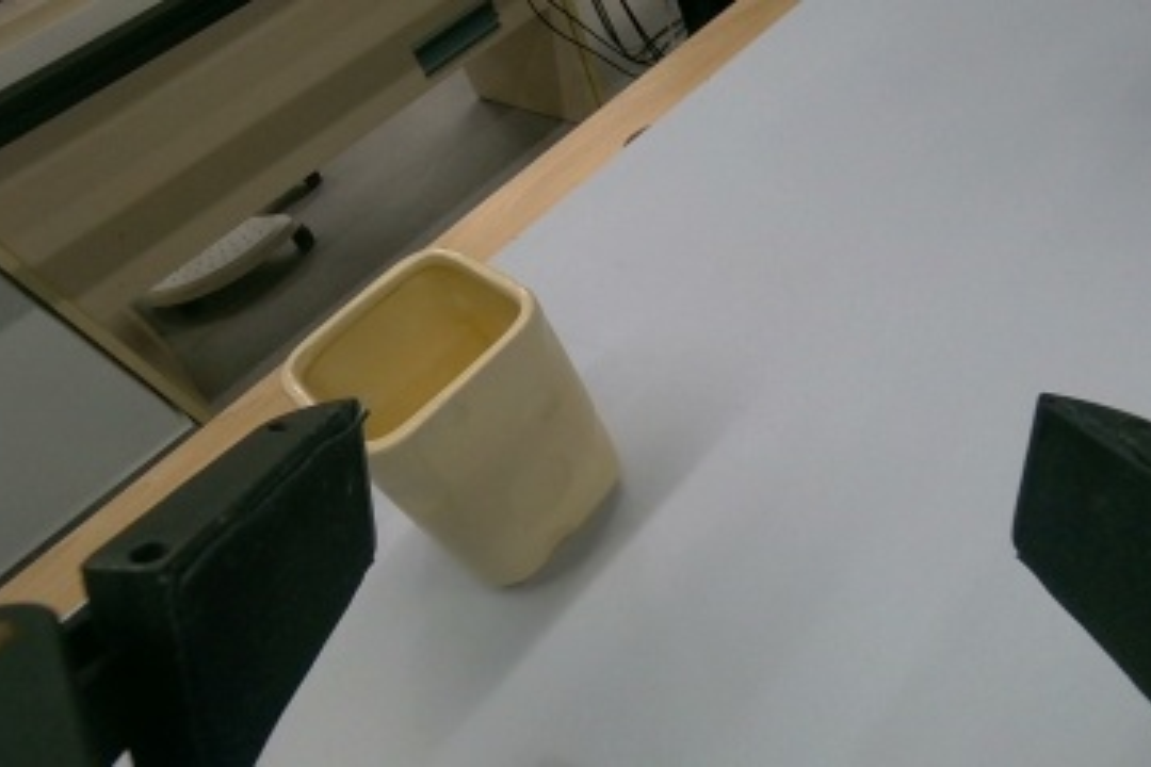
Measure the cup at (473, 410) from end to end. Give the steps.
Real size ≈ 12.7 cm
Endpoints: (361, 294), (581, 522)
Size in pixels = √((581 - 361)² + (522 - 294)²) = 317 px
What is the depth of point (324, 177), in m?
2.064
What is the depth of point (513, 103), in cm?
198.1
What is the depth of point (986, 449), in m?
0.269
